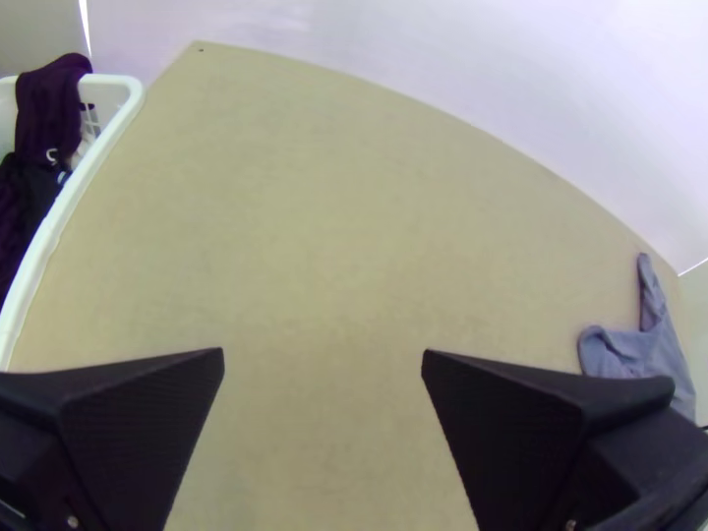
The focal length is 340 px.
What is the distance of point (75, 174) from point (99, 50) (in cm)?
55.2

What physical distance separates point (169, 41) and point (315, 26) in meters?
0.301

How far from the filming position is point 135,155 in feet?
0.937

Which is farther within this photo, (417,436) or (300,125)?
(300,125)

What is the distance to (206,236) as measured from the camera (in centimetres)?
27.7

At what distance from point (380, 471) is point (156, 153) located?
0.368m

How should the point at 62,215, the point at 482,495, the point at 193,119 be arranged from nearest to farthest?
the point at 482,495 → the point at 62,215 → the point at 193,119

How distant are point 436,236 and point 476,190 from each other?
0.359ft

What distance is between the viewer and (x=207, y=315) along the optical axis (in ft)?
0.825

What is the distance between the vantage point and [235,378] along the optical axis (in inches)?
9.42

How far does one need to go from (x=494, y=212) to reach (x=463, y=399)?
1.191ft

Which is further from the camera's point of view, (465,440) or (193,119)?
(193,119)

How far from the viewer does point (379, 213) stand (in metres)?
0.342

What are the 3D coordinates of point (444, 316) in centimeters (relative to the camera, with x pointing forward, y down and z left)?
(31.8, 4.8, -8.8)

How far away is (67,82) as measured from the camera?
284 millimetres

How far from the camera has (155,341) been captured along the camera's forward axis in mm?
229

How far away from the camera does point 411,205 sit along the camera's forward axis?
360mm

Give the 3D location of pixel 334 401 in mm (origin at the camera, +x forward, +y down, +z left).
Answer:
(255, 108, 14)

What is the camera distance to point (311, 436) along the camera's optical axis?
238 mm

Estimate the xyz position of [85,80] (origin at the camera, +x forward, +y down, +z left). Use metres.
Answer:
(0.297, -0.257, 0.354)

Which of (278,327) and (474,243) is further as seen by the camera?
(474,243)

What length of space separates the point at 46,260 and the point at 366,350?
306 mm

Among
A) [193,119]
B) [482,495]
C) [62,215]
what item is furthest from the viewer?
[193,119]
